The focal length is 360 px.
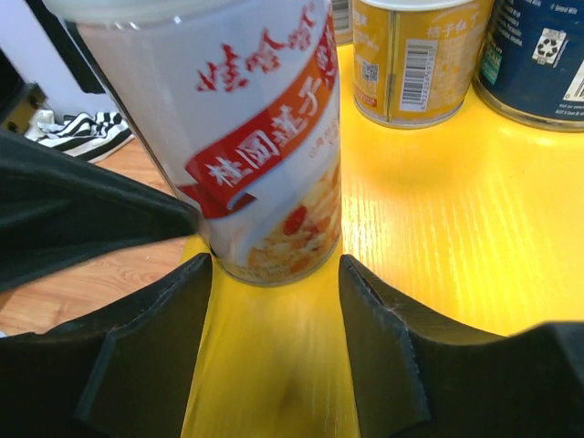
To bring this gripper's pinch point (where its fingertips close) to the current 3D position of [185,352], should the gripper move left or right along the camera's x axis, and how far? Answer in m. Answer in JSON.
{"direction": "left", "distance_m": 0.027}

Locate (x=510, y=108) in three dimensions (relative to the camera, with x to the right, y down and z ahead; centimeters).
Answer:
(11.6, -5.7, 18.4)

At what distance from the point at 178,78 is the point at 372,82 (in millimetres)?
141

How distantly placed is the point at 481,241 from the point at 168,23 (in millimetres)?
144

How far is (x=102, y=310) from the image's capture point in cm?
8.8

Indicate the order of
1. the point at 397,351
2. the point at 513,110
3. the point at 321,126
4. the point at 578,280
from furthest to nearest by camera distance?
the point at 513,110, the point at 578,280, the point at 321,126, the point at 397,351

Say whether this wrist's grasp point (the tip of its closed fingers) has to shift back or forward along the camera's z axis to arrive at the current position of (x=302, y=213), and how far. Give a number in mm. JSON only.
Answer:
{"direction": "back", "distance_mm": 34}

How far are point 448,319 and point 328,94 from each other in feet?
0.204

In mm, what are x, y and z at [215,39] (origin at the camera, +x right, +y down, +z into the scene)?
(-13, -32, 64)

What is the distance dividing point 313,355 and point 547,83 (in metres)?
0.163

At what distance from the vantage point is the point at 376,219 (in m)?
0.166

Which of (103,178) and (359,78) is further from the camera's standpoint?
(359,78)

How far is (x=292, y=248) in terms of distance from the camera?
130 mm

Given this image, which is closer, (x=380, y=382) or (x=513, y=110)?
(x=380, y=382)

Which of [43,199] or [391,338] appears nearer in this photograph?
[391,338]

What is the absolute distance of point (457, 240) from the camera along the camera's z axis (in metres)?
0.153

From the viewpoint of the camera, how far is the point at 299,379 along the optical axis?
12.9 cm

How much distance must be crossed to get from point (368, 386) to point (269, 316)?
0.058 meters

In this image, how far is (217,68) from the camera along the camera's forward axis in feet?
0.224

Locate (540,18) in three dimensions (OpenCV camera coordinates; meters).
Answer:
(0.108, -0.085, 0.151)

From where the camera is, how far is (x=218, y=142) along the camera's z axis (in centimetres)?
8.4

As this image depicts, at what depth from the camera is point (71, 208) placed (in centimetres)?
10.0

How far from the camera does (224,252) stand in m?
0.132

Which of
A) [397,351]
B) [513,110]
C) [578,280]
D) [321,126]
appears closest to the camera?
[397,351]

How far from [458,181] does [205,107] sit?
139 mm

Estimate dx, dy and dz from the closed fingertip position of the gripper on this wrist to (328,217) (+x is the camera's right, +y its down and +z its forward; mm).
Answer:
(21, -19, -18)

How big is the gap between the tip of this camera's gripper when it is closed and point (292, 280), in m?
0.011
